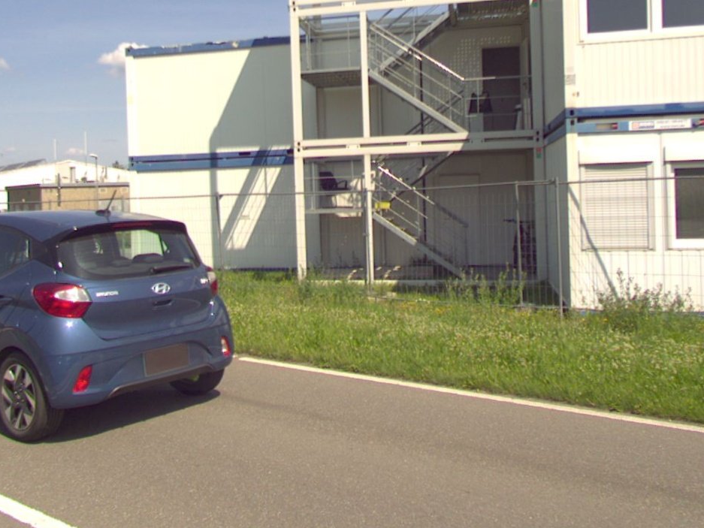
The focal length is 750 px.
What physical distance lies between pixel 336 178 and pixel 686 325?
1039cm

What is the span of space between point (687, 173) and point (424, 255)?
26.5ft

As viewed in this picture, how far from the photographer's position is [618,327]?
7.98m

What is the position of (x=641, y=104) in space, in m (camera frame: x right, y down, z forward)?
(4.00, -2.17, 10.59)

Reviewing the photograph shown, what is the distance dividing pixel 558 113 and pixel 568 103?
1.22 meters

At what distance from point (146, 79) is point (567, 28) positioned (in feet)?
36.4

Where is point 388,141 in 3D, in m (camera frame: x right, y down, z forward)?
(0.72, -2.36, 14.83)

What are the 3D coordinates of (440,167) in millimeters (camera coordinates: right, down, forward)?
(2008, -2138, 17165)

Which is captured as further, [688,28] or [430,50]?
[430,50]

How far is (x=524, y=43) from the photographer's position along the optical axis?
16.0 meters

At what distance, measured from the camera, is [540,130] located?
47.0 ft

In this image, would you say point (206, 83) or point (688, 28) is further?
point (206, 83)

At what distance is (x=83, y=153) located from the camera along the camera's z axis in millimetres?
47798

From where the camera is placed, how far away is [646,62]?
1055 centimetres

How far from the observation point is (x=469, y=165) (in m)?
17.0

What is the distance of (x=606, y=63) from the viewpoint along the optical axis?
1065 centimetres

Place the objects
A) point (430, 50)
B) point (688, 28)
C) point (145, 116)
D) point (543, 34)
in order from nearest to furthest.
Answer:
point (688, 28) → point (543, 34) → point (430, 50) → point (145, 116)

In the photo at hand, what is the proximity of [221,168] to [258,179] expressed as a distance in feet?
3.27

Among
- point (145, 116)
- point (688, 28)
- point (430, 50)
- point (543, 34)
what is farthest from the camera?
point (145, 116)

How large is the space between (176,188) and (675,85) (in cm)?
1169

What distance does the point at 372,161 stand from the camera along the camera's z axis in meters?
17.2

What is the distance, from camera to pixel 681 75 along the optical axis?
10517mm

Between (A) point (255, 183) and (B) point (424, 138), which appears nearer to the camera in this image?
(B) point (424, 138)
